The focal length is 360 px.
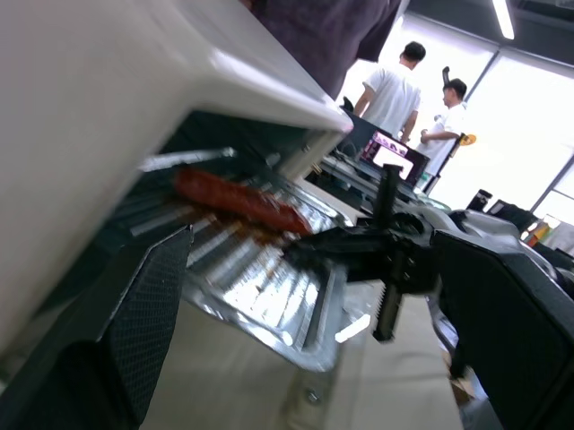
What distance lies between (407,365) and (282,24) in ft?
2.74

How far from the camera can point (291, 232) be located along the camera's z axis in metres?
0.27

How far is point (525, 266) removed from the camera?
7.1 centimetres

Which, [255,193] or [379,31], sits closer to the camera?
[255,193]

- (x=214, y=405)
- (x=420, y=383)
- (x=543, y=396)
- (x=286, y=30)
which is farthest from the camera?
(x=286, y=30)

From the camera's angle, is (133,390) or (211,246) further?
(211,246)

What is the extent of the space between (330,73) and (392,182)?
759mm

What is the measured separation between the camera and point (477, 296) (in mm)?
79

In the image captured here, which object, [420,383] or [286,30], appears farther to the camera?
[286,30]

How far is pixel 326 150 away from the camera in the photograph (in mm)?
444

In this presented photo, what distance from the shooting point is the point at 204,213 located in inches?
10.03

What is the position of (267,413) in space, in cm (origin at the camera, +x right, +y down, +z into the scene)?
(-1.3, 13.3, 23.5)

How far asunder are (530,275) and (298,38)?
3.105 feet

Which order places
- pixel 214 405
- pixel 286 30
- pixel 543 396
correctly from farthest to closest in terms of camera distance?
pixel 286 30, pixel 214 405, pixel 543 396

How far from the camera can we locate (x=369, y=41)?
991mm

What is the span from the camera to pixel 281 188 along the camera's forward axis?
0.37 m

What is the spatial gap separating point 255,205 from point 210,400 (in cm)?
13.5

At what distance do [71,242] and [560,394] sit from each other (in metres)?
0.14

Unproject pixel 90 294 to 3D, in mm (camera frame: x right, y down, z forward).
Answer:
(-36, 14, 64)

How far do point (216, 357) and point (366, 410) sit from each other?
0.13 m

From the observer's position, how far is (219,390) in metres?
0.23

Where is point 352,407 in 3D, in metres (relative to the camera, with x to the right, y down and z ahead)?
(0.052, 0.150, 0.274)

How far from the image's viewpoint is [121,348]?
60 mm
